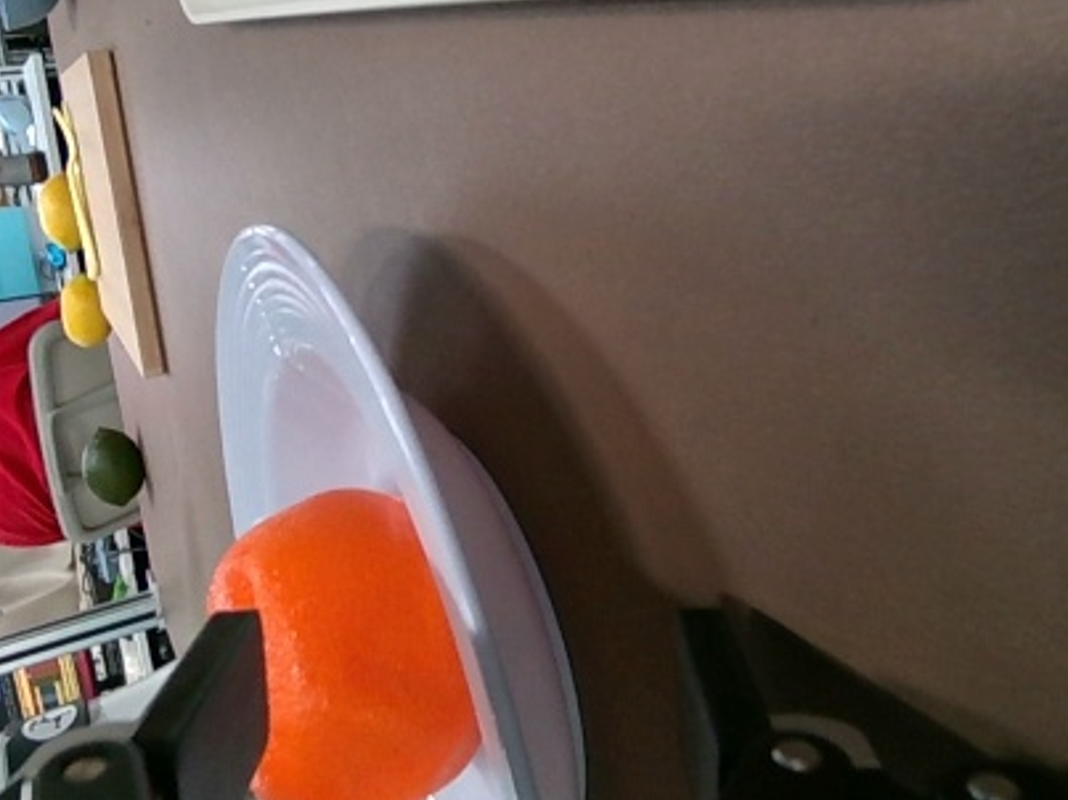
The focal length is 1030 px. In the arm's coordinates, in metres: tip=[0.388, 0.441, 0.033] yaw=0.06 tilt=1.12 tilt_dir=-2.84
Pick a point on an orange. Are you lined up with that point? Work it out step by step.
Orange: pixel (374, 719)
Where the gripper would land if it went straight down: (505, 635)
Error right in the picture ≈ -0.031 m
Error up in the picture ≈ -0.037 m
Picture right, in the arm's axes = (cos(yaw), sin(yaw)) = (cos(0.06), sin(0.06)) = (0.998, 0.060)
Picture up, in the arm's axes = (-sin(yaw), cos(yaw)) = (-0.060, 0.998)
Move = error right × picture right + error up × picture up = -0.031 × (0.998, 0.060) + (-0.037) × (-0.060, 0.998) = (-0.029, -0.039) m
Goal = tip + move = (0.388, 0.441) + (-0.029, -0.039) = (0.359, 0.402) m
Distance to move = √((-0.029)² + (-0.039)²) = 0.049 m
Lined up (within 0.02 m)? 0.049 ≥ 0.02, so no
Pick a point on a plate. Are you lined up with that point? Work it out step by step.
Plate: pixel (314, 417)
Where the gripper would land if it went straight down: (505, 635)
Error right in the picture ≈ -0.124 m
Error up in the picture ≈ -0.018 m (measured in the arm's xy plane; from this camera angle, the point appears above the landing spot)
Picture right, in the arm's axes = (cos(yaw), sin(yaw)) = (cos(0.06), sin(0.06)) = (0.998, 0.060)
Picture up, in the arm's axes = (-sin(yaw), cos(yaw)) = (-0.060, 0.998)
Move = error right × picture right + error up × picture up = -0.124 × (0.998, 0.060) + (-0.018) × (-0.060, 0.998) = (-0.123, -0.025) m
Goal = tip + move = (0.388, 0.441) + (-0.123, -0.025) = (0.265, 0.416) m
Distance to move = √((-0.123)² + (-0.025)²) = 0.126 m
Lined up (within 0.02 m)? 0.126 ≥ 0.02, so no
